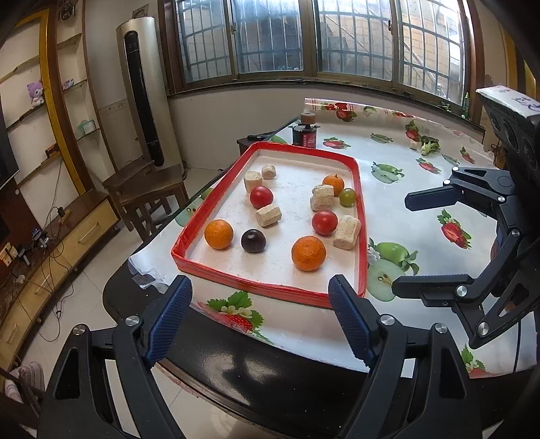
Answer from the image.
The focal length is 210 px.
Quick one: pixel (361, 322) nearer the lens than pixel (414, 258)? -> yep
Tell which is farther away: pixel (342, 390) or pixel (287, 74). -> pixel (287, 74)
Is pixel (315, 52) nearer the camera than pixel (268, 344) is? -> nope
What's the range from the camera to pixel (261, 52)? -> 1323 mm
